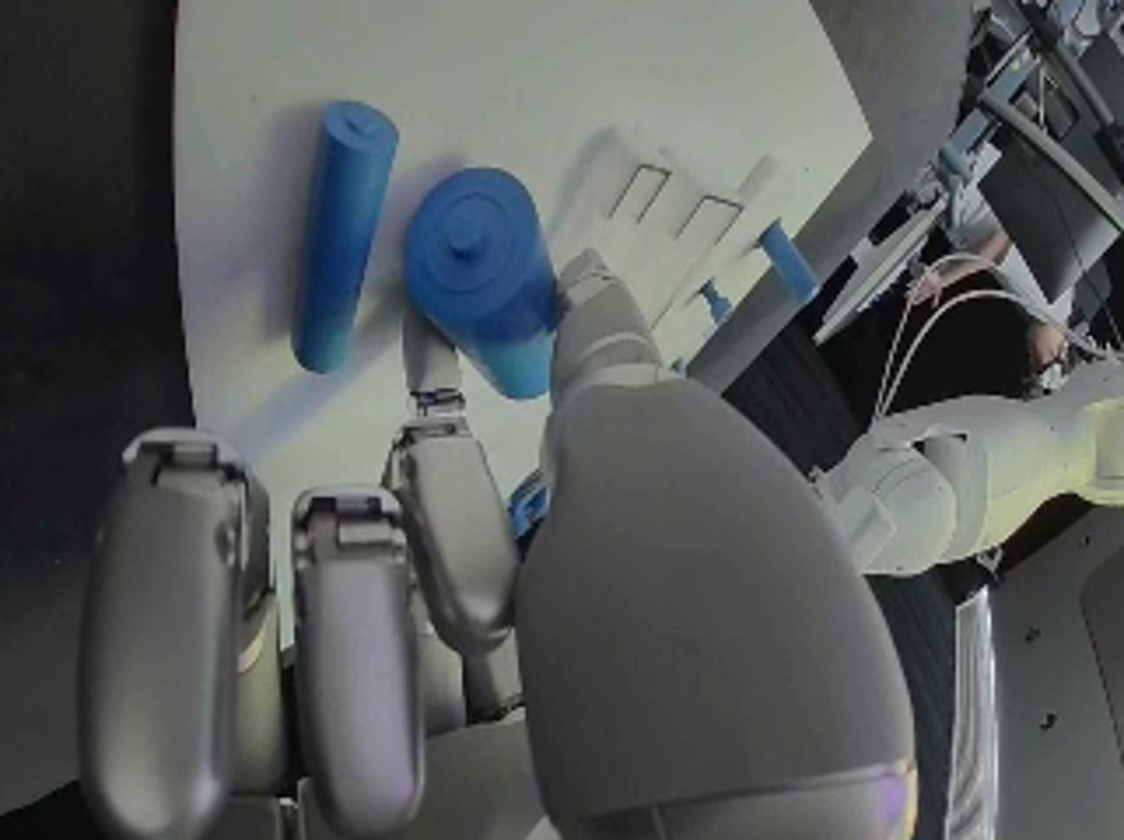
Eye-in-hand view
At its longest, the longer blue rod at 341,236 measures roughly 50 mm.
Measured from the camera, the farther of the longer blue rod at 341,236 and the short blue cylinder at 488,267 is the short blue cylinder.
